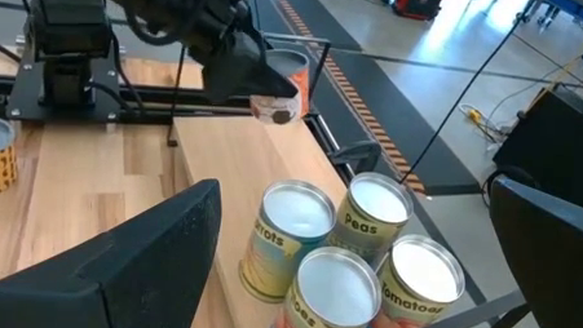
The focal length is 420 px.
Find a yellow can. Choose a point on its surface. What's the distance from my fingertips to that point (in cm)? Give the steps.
Where the fingertips would meet: pixel (363, 194), depth ≈ 10.9 cm
Yellow can: pixel (375, 205), depth ≈ 41.1 cm
Forward = object depth − fingertip depth = 41.1 − 10.9 = 30.2 cm
Right of the fingertips ≈ 4.1 cm
Down from the fingertips ≈ 6.3 cm
Total distance = √(forward² + right² + down²) = √(30.2² + 4.1² + 6.3²) = 31.1 cm
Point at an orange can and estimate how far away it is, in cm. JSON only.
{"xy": [275, 111], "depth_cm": 43.0}
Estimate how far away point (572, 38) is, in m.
4.872
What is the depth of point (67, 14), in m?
0.473
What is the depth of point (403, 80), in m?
3.122
